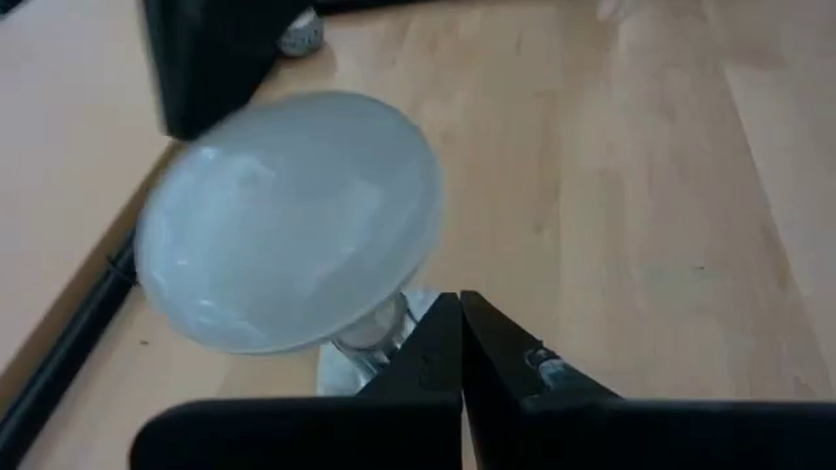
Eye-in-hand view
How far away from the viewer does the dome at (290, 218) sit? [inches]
about 5.0 inches
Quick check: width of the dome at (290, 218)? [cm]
about 9.4 centimetres
